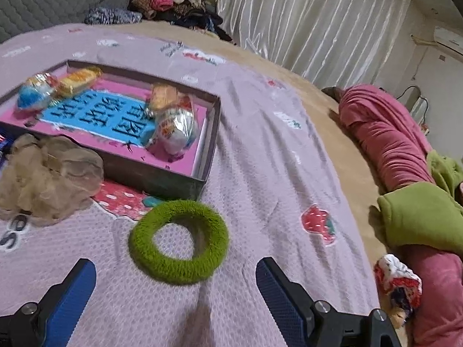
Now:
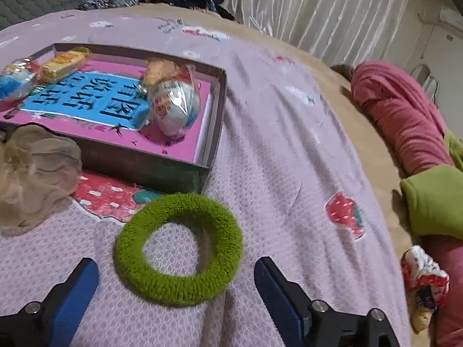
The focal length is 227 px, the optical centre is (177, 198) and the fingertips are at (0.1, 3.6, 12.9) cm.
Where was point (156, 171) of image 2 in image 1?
[160, 182]
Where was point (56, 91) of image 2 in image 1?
[72, 106]
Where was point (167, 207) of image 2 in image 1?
[171, 209]
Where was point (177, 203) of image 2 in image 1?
[178, 207]
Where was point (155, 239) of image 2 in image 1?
[160, 234]
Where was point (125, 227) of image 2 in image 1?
[138, 223]
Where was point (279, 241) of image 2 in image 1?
[259, 241]
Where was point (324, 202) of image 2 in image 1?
[300, 213]
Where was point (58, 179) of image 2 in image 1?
[84, 183]
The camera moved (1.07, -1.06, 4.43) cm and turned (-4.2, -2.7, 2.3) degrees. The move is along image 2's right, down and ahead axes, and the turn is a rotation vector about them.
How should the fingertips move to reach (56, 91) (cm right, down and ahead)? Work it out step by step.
Match in image 1: (72, 106)
Lens distortion: too large to triangulate
Estimated depth ≈ 24.3 cm
Right of the camera ≈ -15.9 cm
Down from the camera ≈ -14.2 cm
From the fingertips = (right, down, depth) − fingertips = (-15.9, -14.2, 24.3) − (0.1, 3.6, 12.9) = (-16.0, -17.8, 11.4) cm
If I closed now, would that point be between the fingertips? no
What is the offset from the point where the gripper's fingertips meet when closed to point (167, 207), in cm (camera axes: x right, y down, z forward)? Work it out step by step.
Match in image 1: (171, 209)
Lens distortion: small
Without the rotation = (171, 209) rotated by (4.2, 2.7, -2.3) degrees = (182, 192)
Disparity in x = 182 − 167 = 15 px
Pixels from centre = 182 − 177 = 5 px
Depth = (focal length × move right − pixels from centre × move ahead) / disparity = (227 × 1.07 − 5 × 4.43) / 15 = (242.89 − 22.15) / 15 = 220.74 / 15 = 14.7 cm
Right of the camera = (x − centre x) × depth / focal length = (167 − 177) × 14.7 / 227 = -0.6 cm
Down from the camera = (y − centre y) × depth / focal length = (207 − 198) × 14.7 / 227 = 0.6 cm
From the fingertips = (right, down, depth) − fingertips = (-0.6, 0.6, 14.7) − (0.1, 3.6, 12.9) = (-0.7, -3.0, 1.8) cm
If I closed now, would that point be between the fingertips? no
